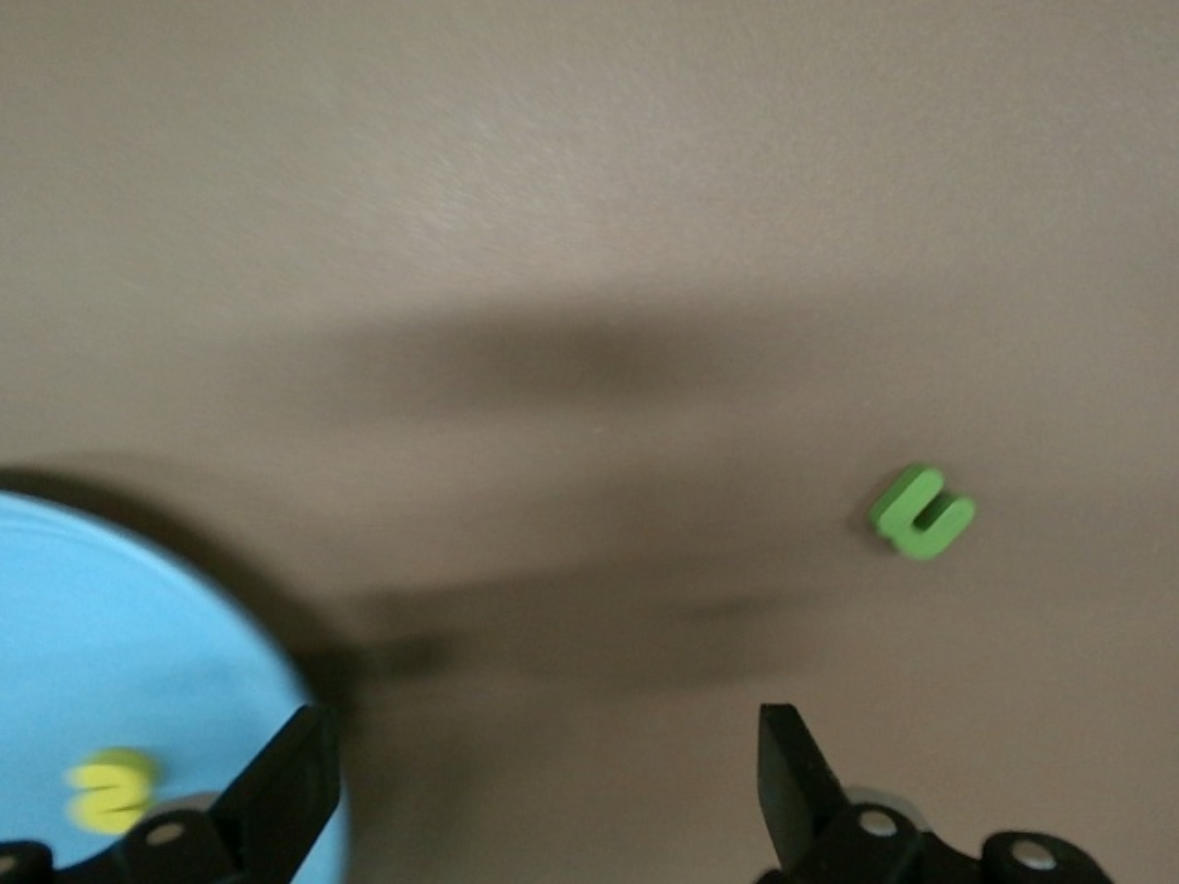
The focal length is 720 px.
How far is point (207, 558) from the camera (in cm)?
20.5
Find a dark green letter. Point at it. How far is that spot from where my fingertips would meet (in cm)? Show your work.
Where the fingertips would meet: pixel (550, 719), depth ≈ 16.4 cm
Dark green letter: pixel (922, 511), depth ≈ 21.6 cm
Ahead = object depth − fingertip depth = 21.6 − 16.4 = 5.2 cm
Right of the fingertips ≈ 11.0 cm
Down from the fingertips ≈ -4.4 cm
Total distance = √(ahead² + right² + down²) = √(5.2² + 11.0² + (-4.4)²) = 12.9 cm
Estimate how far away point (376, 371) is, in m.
0.196
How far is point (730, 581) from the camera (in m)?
0.218
